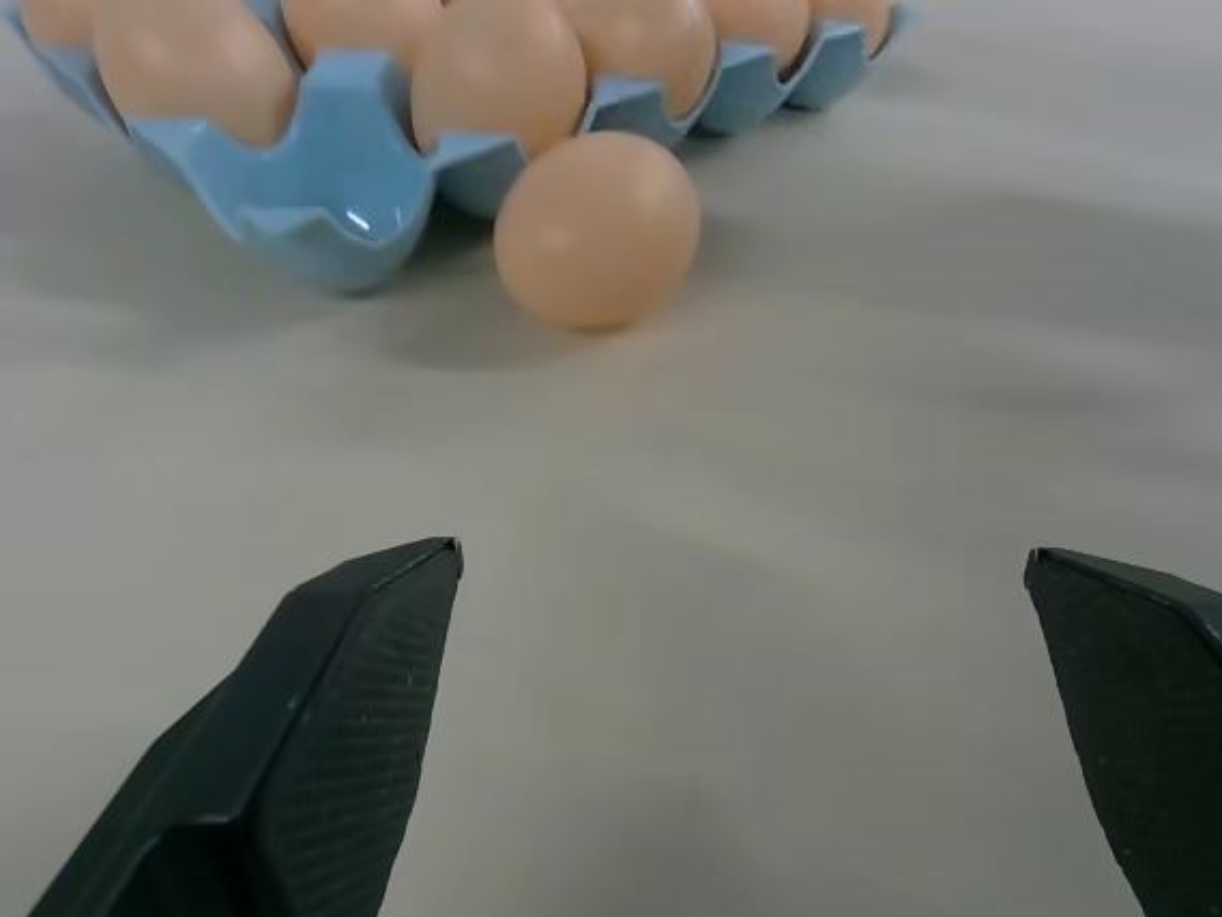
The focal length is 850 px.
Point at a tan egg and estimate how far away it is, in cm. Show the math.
Position in the image: (598, 224)
Opposite edges: (553, 321), (643, 140)
Apparent span = sqrt((643 - 553)^2 + (321 - 140)^2) = 202 px
Physical span: about 4.2 cm
Depth = focal length * physical span / apparent span = 850 * 4.2 / 202 = 17.7 cm
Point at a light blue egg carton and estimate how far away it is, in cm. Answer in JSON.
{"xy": [331, 202], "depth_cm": 18.8}
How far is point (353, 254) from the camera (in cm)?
18.1
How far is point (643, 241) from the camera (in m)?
0.171
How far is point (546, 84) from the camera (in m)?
0.187
